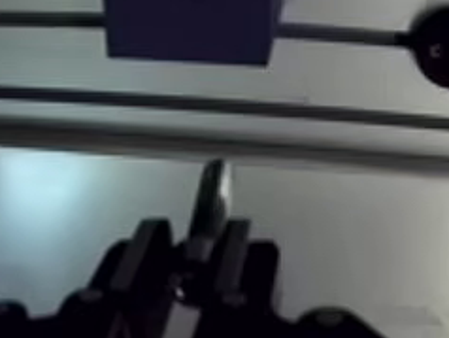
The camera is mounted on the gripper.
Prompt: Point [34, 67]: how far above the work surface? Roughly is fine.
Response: 0 in

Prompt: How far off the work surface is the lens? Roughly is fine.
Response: 14 in

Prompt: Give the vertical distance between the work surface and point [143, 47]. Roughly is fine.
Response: 3 in

